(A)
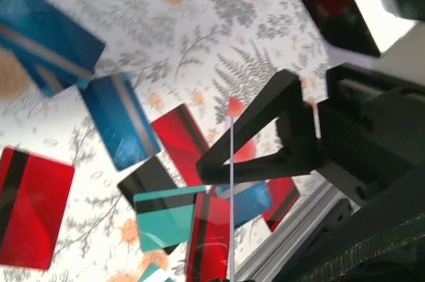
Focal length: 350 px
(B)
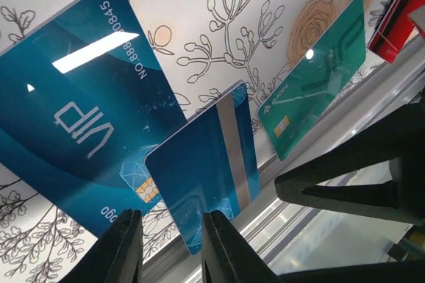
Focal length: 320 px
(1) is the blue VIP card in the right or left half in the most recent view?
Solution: left
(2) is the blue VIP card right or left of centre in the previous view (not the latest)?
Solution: left
